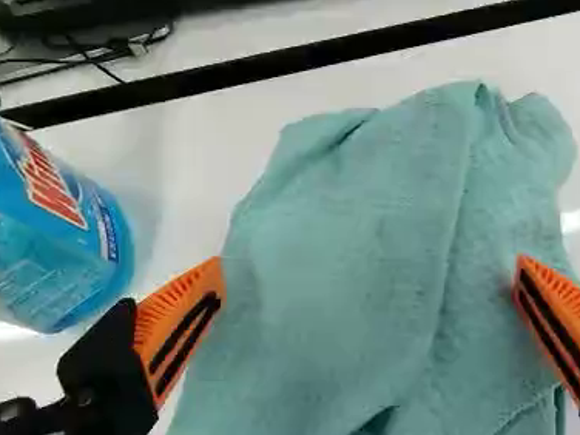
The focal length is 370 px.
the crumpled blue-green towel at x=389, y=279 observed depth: 0.176 meters.
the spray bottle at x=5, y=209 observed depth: 0.176 meters.
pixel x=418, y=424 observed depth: 0.146 meters.
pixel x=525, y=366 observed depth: 0.144 meters.
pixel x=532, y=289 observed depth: 0.144 meters.
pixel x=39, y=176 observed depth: 0.201 meters.
